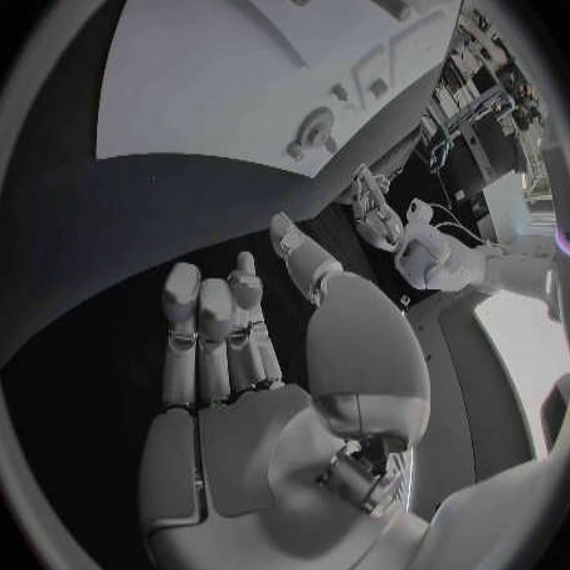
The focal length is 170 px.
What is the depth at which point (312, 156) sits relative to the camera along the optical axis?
0.925ft

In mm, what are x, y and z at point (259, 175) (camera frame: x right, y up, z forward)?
(-39, 137, 245)

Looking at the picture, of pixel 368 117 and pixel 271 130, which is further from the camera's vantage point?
pixel 368 117

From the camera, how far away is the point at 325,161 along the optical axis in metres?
0.33

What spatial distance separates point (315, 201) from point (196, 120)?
53.9 centimetres

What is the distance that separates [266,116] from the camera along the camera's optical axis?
0.14 meters

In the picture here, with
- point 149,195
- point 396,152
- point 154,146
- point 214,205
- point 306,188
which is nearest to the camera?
point 154,146

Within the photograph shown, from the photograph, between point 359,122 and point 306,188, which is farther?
point 306,188

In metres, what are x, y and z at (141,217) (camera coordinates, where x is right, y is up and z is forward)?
(-0.156, 0.060, 0.141)

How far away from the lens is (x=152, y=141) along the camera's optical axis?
89mm

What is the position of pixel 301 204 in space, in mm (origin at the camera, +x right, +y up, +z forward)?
(51, 203, 513)

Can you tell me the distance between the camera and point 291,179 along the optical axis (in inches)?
12.73

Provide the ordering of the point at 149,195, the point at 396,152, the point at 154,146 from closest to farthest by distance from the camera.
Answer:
the point at 154,146 → the point at 149,195 → the point at 396,152

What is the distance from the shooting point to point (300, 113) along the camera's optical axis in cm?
16.7

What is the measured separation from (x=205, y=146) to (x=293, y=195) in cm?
30.4

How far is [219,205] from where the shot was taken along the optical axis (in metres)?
0.24

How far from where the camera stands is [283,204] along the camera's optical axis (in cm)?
42.3

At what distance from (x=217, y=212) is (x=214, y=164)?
0.302 feet

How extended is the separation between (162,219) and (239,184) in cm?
11.5

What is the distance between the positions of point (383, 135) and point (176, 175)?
52.9cm

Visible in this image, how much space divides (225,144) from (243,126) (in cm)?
2.3

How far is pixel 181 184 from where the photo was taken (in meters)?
0.15

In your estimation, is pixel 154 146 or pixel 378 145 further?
pixel 378 145
